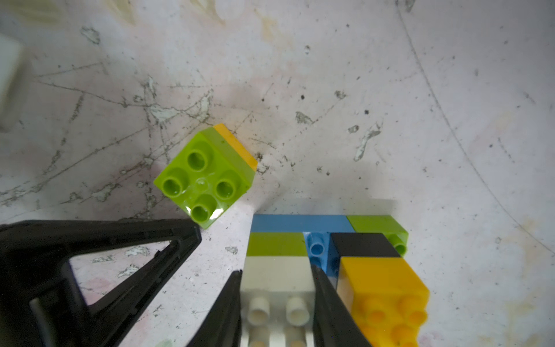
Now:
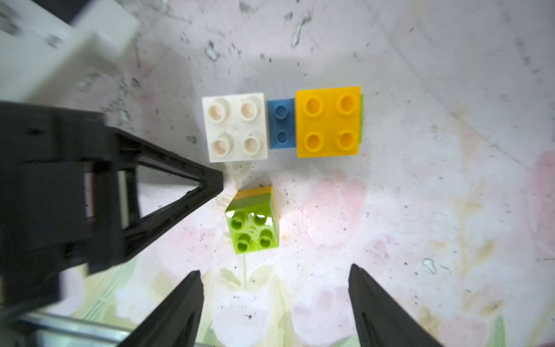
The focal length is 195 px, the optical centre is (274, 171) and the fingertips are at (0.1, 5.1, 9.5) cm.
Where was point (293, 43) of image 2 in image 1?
[356, 156]
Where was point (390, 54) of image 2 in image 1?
[463, 169]
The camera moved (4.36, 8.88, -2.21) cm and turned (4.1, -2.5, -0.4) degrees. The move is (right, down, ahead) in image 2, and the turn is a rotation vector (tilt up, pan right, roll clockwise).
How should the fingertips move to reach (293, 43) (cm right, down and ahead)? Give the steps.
In image 1: (356, 156)
Lens distortion: small
Without the rotation = (356, 156) rotated by (-4.1, 2.5, 0.4) degrees = (366, 170)
Disparity in y = 170 − 43 = 127 px
Pixels from centre = 170 − 171 = -1 px
Depth = (focal length × move down − pixels from centre × move ahead) / disparity = (195 × 8.88 − (-1) × (-2.21)) / 127 = (1731.6 − 2.21) / 127 = 1729.39 / 127 = 13.6 cm
Right of the camera ≈ 1.3 cm
Down from the camera ≈ -8.3 cm
From the fingertips = (right, down, depth) − fingertips = (1.3, -8.3, 13.6) − (0.1, 5.1, 9.5) = (1.2, -13.4, 4.1) cm
Between the fingers? no
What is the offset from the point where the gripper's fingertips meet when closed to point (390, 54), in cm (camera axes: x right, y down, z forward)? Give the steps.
In image 1: (463, 169)
Lens distortion: small
Without the rotation = (463, 169) rotated by (-4.1, 2.5, 0.4) degrees = (481, 185)
Disparity in y = 185 − 54 = 131 px
Pixels from centre = 185 − 171 = 14 px
Depth = (focal length × move down − pixels from centre × move ahead) / disparity = (195 × 8.88 − 14 × (-2.21)) / 131 = (1731.6 − (-30.94)) / 131 = 1762.54 / 131 = 13.5 cm
Right of the camera ≈ 8.1 cm
Down from the camera ≈ -7.6 cm
From the fingertips = (right, down, depth) − fingertips = (8.1, -7.6, 13.5) − (0.1, 5.1, 9.5) = (8.0, -12.7, 4.0) cm
Between the fingers? no
